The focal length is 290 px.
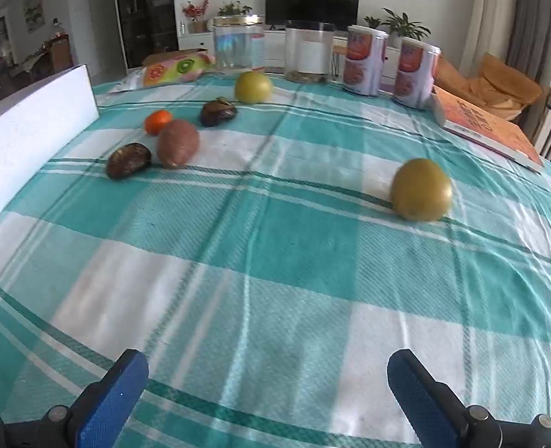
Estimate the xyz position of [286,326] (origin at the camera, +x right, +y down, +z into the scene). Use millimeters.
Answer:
(6, 53, 139)

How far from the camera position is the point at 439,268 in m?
0.172

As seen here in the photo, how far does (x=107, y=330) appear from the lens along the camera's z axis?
0.131 m

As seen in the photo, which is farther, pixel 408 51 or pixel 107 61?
pixel 107 61

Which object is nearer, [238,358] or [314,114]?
[238,358]

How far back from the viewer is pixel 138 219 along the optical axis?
19.7 cm

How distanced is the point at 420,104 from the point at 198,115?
342 mm

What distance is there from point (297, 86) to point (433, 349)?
0.425 m

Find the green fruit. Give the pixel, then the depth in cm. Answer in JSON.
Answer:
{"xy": [420, 190], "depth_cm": 17.9}

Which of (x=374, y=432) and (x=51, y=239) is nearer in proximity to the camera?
(x=374, y=432)

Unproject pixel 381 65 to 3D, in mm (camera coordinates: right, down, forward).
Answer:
(170, -262, 387)

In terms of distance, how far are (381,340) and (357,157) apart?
0.604ft

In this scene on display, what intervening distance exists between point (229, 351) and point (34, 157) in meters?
0.349

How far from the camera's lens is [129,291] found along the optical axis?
0.151m

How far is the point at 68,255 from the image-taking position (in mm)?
172

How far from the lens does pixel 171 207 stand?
205 millimetres

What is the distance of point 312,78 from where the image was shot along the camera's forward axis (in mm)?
443

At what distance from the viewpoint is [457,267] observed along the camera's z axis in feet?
0.566
